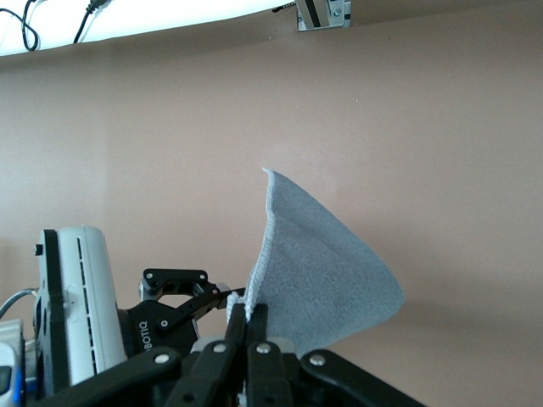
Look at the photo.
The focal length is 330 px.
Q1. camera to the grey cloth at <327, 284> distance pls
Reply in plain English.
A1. In camera coordinates, the grey cloth at <327, 284> has a depth of 0.178 m.

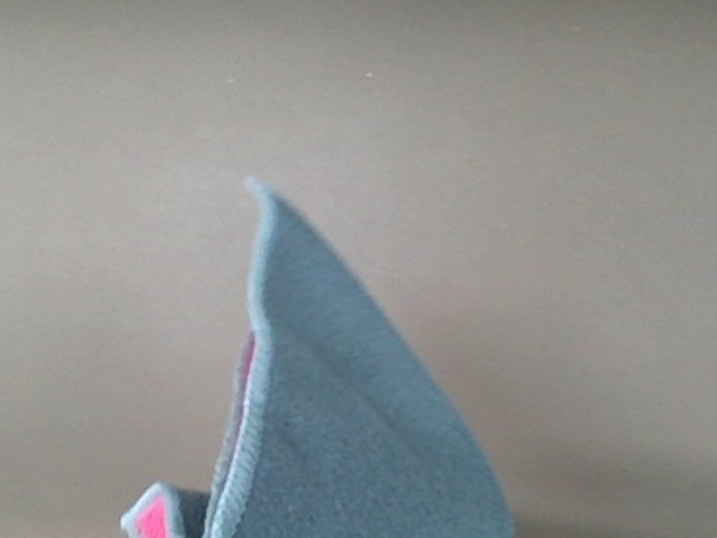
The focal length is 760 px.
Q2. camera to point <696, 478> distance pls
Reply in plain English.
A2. In camera coordinates, point <696, 478> has a depth of 0.476 m.

